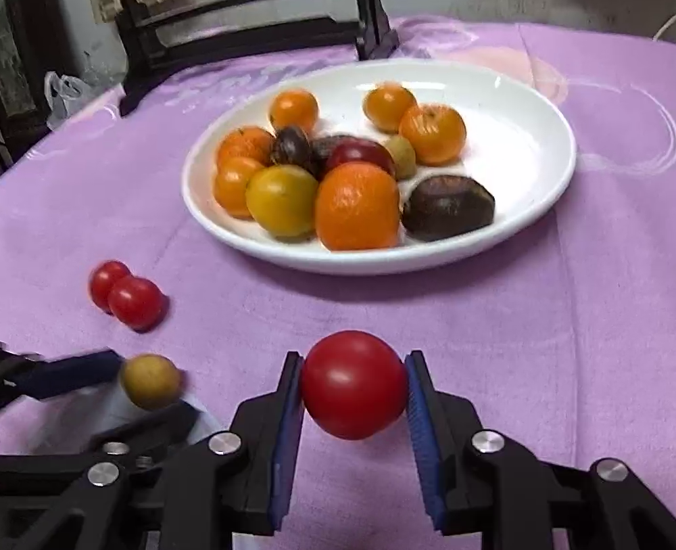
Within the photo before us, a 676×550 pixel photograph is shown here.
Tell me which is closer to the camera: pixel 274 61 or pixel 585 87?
pixel 585 87

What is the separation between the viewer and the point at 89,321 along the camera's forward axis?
0.730 ft

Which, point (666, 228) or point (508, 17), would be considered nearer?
point (666, 228)

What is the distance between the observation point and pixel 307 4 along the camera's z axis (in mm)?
938

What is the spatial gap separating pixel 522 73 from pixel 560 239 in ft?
0.652

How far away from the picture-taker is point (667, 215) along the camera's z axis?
0.183 metres

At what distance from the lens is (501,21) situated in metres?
0.827

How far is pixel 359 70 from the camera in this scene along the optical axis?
13.21 inches

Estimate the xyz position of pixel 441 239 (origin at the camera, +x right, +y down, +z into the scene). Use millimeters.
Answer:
(49, -16, 192)

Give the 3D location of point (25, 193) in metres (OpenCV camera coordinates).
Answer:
(-0.356, -0.088, 0.367)

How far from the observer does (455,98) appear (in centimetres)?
30.2

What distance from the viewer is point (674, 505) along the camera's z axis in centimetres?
9.6

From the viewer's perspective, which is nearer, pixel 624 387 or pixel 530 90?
pixel 624 387

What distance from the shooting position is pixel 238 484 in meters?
0.072

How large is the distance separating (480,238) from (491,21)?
3.138 feet

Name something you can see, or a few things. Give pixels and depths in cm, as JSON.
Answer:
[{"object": "red tomato", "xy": [355, 384], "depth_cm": 10.4}]

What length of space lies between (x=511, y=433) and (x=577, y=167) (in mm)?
178

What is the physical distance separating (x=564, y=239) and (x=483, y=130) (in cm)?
11.4
